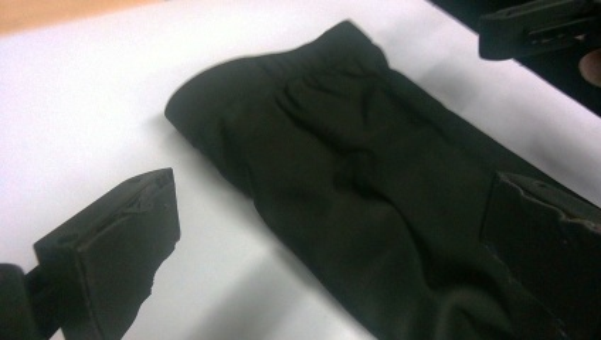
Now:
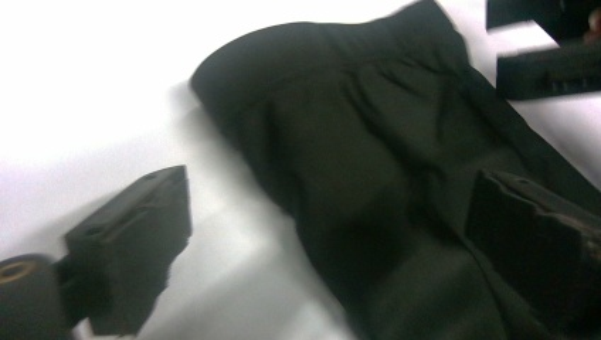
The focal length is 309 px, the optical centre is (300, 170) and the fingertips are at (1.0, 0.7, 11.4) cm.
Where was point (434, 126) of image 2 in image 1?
[360, 118]
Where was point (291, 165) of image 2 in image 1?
[245, 159]
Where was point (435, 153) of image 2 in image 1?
[364, 138]
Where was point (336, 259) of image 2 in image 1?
[290, 225]
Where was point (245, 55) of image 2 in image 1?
[201, 87]
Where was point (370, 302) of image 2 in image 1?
[318, 254]
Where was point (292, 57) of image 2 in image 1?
[237, 81]
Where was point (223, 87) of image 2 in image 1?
[188, 111]
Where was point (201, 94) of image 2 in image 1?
[173, 118]
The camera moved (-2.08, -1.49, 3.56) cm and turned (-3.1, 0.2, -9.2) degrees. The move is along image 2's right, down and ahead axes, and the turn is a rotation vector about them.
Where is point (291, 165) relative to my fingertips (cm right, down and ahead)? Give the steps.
Same point in image 1: (245, 159)
Lens distortion: small
With the camera's turn undone = (245, 159) rotated by (3.1, -0.2, 9.2) degrees = (247, 133)
Shift in x = 247 − 291 = -44 px
Pixels from centre = 247 − 300 = -53 px
Depth = (focal length × move right − pixels from centre × move ahead) ÷ shift = (309 × (-2.08) − (-53) × 3.56) ÷ (-44) = (-642.72 − (-188.68)) ÷ (-44) = -454.04 ÷ (-44) = 10.3 cm
Right of the camera = (x − centre x) × depth ÷ focal length = (291 − 300) × 10.3 ÷ 309 = -0.3 cm
Down from the camera = (y − centre y) × depth ÷ focal length = (165 − 170) × 10.3 ÷ 309 = -0.2 cm
From the fingertips = (right, down, depth) − fingertips = (-0.3, -0.2, 10.3) − (1.0, 0.7, 11.4) = (-1.3, -0.9, -1.1) cm
If I closed now, would that point be between the fingertips? maybe
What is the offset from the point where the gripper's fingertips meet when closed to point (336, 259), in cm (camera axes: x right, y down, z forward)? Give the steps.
Same point in image 1: (290, 225)
Lens distortion: small
With the camera's turn undone = (290, 225) rotated by (3.1, -0.2, 9.2) degrees = (282, 206)
Shift in x = 282 − 336 = -54 px
Pixels from centre = 282 − 300 = -18 px
Depth = (focal length × move right − pixels from centre × move ahead) ÷ shift = (309 × (-2.08) − (-18) × 3.56) ÷ (-54) = (-642.72 − (-64.08)) ÷ (-54) = -578.64 ÷ (-54) = 10.7 cm
Right of the camera = (x − centre x) × depth ÷ focal length = (336 − 300) × 10.7 ÷ 309 = 1.2 cm
Down from the camera = (y − centre y) × depth ÷ focal length = (259 − 170) × 10.7 ÷ 309 = 3.1 cm
From the fingertips = (right, down, depth) − fingertips = (1.2, 3.1, 10.7) − (1.0, 0.7, 11.4) = (0.2, 2.4, -0.7) cm
If I closed now, would that point be between the fingertips? no
